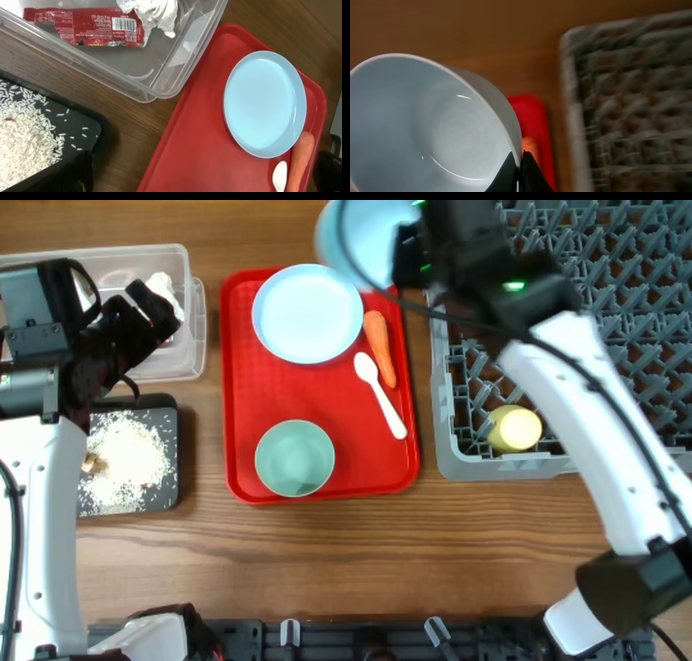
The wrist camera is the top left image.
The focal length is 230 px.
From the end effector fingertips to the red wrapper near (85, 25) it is 0.253 m.
